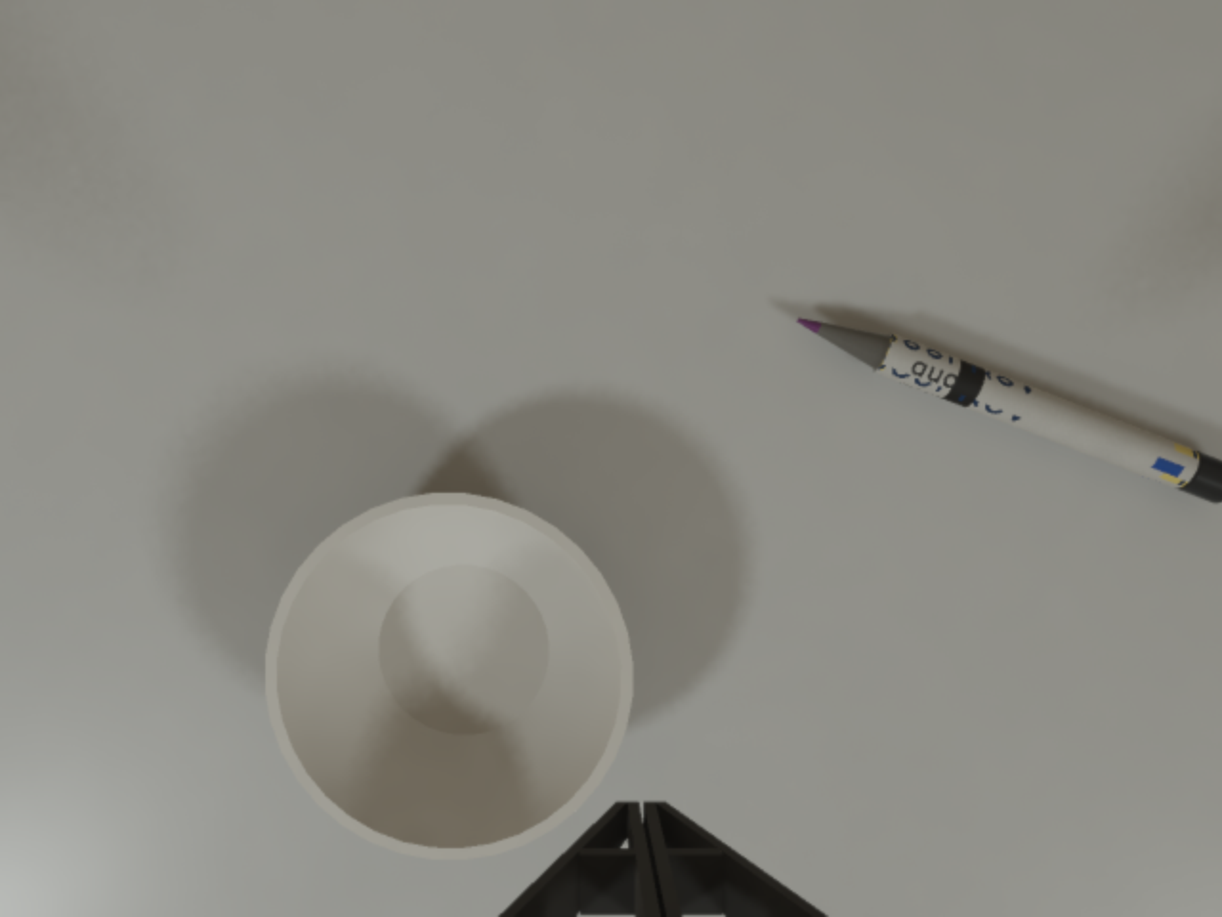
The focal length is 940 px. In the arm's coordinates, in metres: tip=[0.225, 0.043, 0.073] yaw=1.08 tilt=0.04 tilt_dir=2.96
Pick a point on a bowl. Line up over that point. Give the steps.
Bowl: at (449, 677)
Going straight down, the gripper lands at: (620, 672)
Gap right in the picture ≈ -0.047 m
Gap up in the picture ≈ -0.009 m
Picture right, in the arm's axes = (cos(yaw), sin(yaw)) = (cos(1.08), sin(1.08)) = (0.471, 0.882)
Picture up, in the arm's axes = (-sin(yaw), cos(yaw)) = (-0.882, 0.471)
Move = gap right × picture right + gap up × picture up = -0.047 × (0.471, 0.882) + (-0.009) × (-0.882, 0.471) = (-0.014, -0.046) m
Goal = tip + move = (0.225, 0.043) + (-0.014, -0.046) = (0.211, -0.003) m
Distance to move = √((-0.014)² + (-0.046)²) = 0.048 m
Already lined up (within 0.02 m)? 0.048 ≥ 0.02, so no
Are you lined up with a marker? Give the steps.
Marker: at (1035, 411)
Going straight down, the gripper lands at: (620, 672)
Gap right in the picture ≈ 0.112 m
Gap up in the picture ≈ 0.066 m
Picture right, in the arm's axes = (cos(yaw), sin(yaw)) = (cos(1.08), sin(1.08)) = (0.471, 0.882)
Picture up, in the arm's axes = (-sin(yaw), cos(yaw)) = (-0.882, 0.471)
Move = gap right × picture right + gap up × picture up = 0.112 × (0.471, 0.882) + 0.066 × (-0.882, 0.471) = (-0.005, 0.130) m
Goal = tip + move = (0.225, 0.043) + (-0.005, 0.130) = (0.220, 0.173) m
Distance to move = √((-0.005)² + 0.130²) = 0.130 m
Lined up (within 0.02 m)? 0.130 ≥ 0.02, so no
